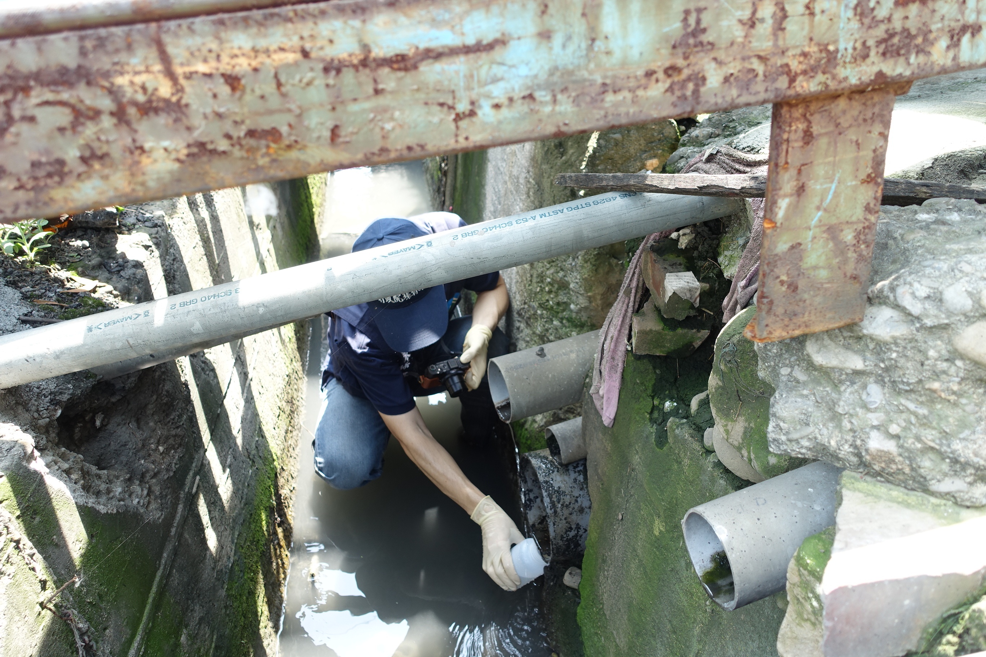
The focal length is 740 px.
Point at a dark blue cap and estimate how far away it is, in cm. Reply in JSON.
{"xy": [408, 306], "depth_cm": 134.8}
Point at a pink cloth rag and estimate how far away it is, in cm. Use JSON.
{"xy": [636, 284], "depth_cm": 106.9}
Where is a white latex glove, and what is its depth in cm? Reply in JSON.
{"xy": [497, 543], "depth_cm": 133.1}
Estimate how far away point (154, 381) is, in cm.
112.5
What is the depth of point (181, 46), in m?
0.443
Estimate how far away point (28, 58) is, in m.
0.431
